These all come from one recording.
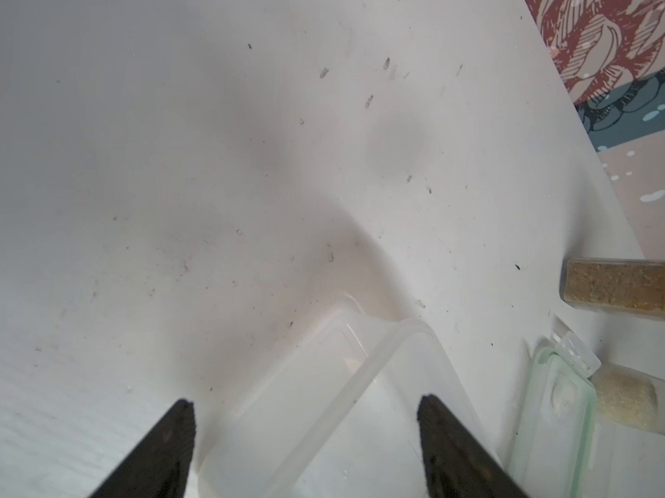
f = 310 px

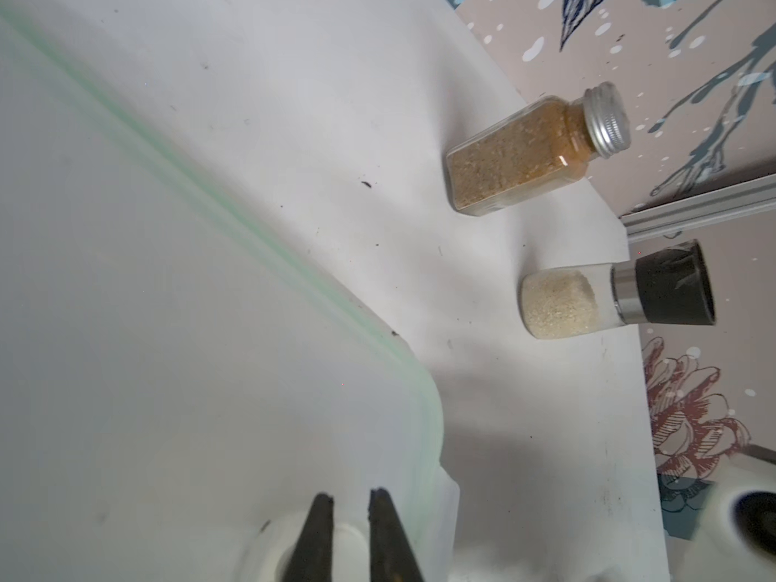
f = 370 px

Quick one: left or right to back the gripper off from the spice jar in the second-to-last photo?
left
